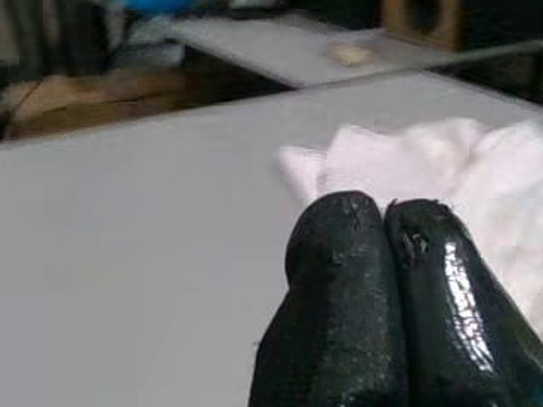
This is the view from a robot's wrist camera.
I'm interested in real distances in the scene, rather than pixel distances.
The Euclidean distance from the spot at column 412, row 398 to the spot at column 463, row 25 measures 105 centimetres.
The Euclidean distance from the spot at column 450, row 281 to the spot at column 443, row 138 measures 59 centimetres.
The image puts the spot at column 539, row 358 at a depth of 6 centimetres.
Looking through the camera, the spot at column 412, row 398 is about 6 centimetres away.
